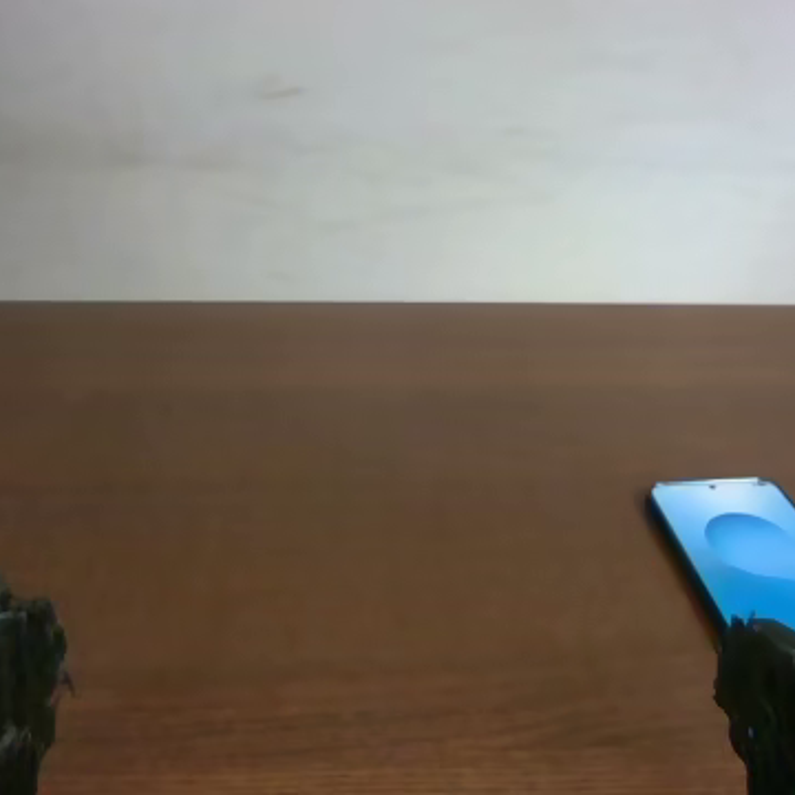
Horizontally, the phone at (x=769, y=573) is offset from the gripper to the right.
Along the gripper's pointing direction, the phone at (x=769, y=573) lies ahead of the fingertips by 8 in.
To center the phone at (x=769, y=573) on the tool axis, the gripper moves 7 in to the right and 6 in down.
